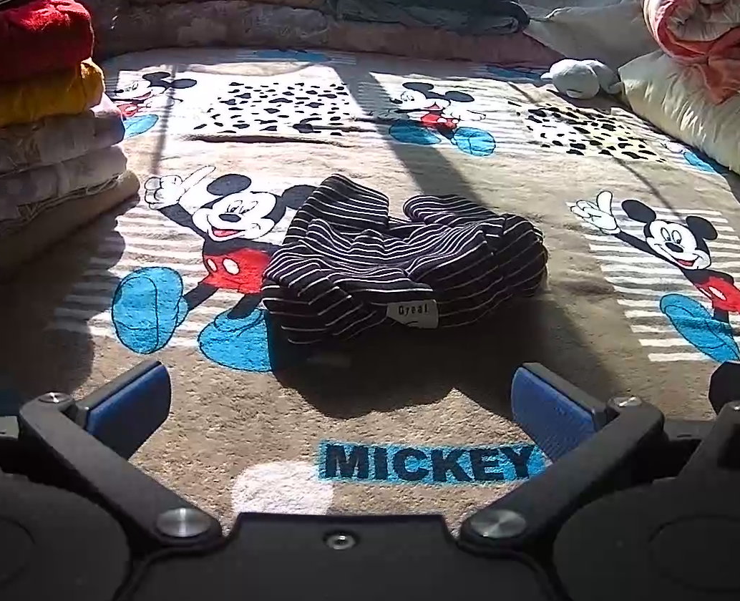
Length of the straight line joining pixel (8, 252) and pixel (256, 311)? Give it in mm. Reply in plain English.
The vector from pixel (8, 252) to pixel (256, 311) has a length of 307 millimeters.
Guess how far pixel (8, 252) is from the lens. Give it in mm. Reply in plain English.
The z-distance from the camera to pixel (8, 252) is 506 millimeters.
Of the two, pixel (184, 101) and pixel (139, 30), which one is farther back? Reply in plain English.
For pixel (184, 101) versus pixel (139, 30), the deeper object is pixel (139, 30).
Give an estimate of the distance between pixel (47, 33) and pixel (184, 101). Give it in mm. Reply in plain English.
The distance of pixel (47, 33) from pixel (184, 101) is about 551 millimeters.
